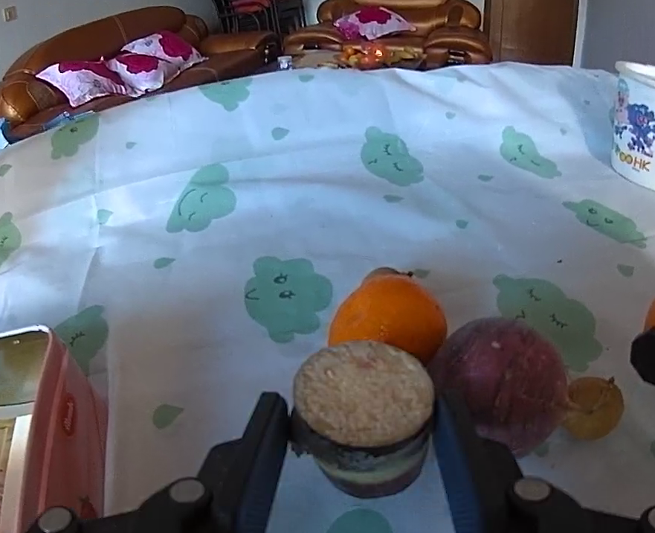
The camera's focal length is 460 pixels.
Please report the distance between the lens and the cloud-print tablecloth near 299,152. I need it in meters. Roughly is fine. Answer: Around 0.34 m
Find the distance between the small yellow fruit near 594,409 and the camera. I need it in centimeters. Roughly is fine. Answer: Around 14 cm
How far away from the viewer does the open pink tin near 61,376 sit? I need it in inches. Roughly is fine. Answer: Around 6 in
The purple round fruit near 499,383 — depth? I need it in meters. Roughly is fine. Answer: Around 0.12 m
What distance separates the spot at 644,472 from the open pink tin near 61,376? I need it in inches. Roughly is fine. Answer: Around 9 in
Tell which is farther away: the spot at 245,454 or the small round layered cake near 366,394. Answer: The small round layered cake near 366,394
